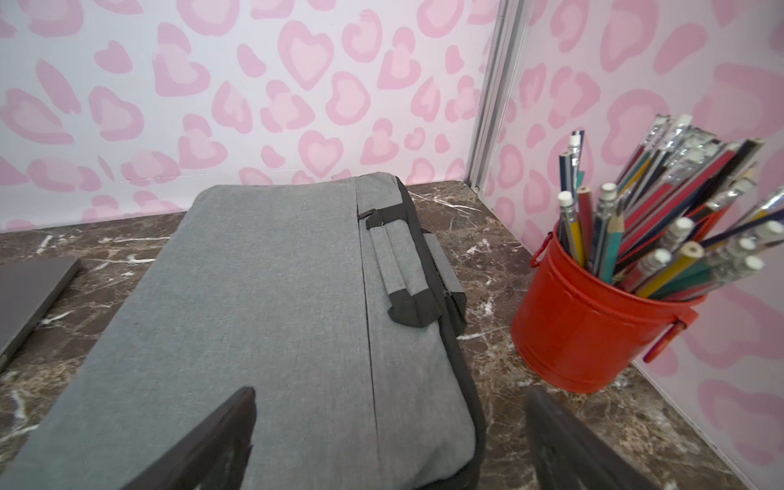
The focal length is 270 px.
Question: What lateral offset separates the black zipper edging at (461, 370) from the gripper's fingertips? Give it in metres.
Answer: right by 0.056

Question: distance gripper fingertips→the grey laptop bag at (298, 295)? Give it in metres.
Answer: 0.194

Question: How much farther forward along the gripper's axis is the black zipper edging at (461, 370) than the fingertips? Give it in metres.
Answer: 0.089

